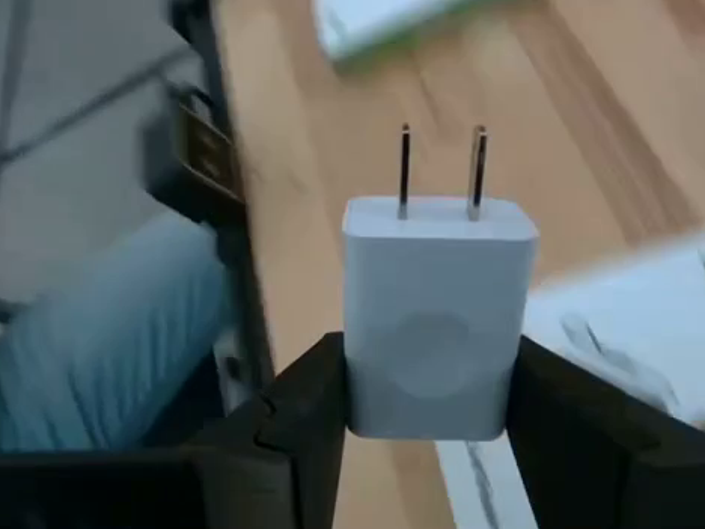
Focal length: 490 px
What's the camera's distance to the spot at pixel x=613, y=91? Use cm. 20.2
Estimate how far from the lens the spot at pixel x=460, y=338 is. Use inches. 3.4
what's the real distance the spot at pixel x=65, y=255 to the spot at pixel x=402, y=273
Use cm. 190.1
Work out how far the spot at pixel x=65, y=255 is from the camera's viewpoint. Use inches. 67.2
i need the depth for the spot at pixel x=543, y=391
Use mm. 78
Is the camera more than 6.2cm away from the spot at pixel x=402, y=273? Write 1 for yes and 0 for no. 1
